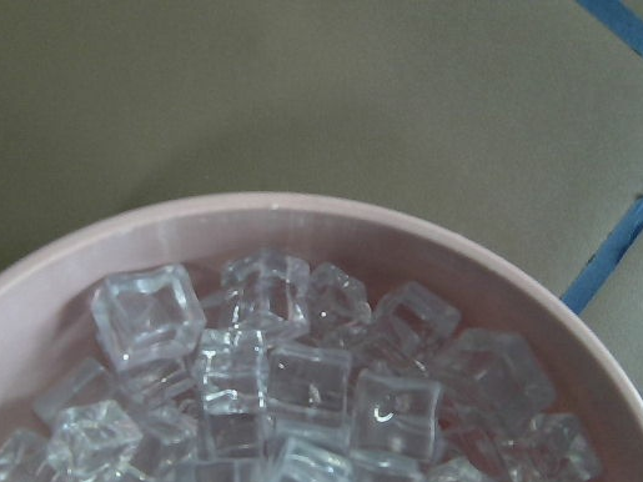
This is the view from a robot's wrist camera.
Q: Would you mind estimating how wide the ice at <146, 311> is (inches)? Reply in plain English.
A: The real-world width of the ice at <146, 311> is close to 1 inch.
